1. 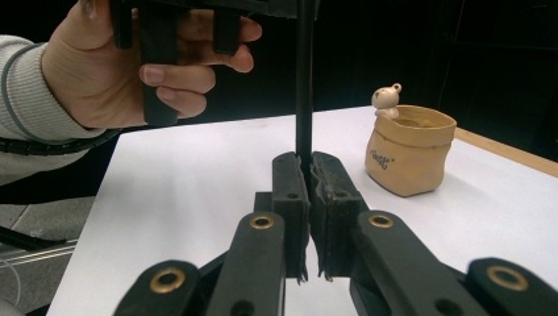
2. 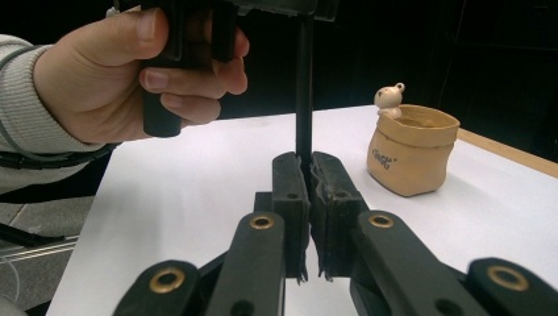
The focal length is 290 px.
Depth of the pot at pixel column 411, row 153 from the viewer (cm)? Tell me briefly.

Roughly 28 centimeters from the viewpoint.

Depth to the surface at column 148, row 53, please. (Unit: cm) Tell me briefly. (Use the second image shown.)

Its depth is about 14 centimeters.

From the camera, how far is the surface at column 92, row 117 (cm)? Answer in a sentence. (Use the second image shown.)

The camera is 19 centimeters from the surface at column 92, row 117.

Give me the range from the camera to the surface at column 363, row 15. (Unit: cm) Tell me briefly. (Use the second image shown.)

I'd estimate 108 centimeters.

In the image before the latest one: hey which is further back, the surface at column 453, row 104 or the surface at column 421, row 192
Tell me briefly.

My answer is the surface at column 453, row 104.

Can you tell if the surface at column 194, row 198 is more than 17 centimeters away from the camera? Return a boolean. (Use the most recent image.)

True

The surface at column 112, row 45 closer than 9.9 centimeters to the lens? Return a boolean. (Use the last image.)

False

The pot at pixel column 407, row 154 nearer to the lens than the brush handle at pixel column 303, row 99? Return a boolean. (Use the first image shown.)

False

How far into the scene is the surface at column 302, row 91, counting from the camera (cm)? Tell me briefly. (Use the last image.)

Approximately 9 centimeters.

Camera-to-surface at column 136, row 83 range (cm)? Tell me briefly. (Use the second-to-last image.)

It's 23 centimeters away.

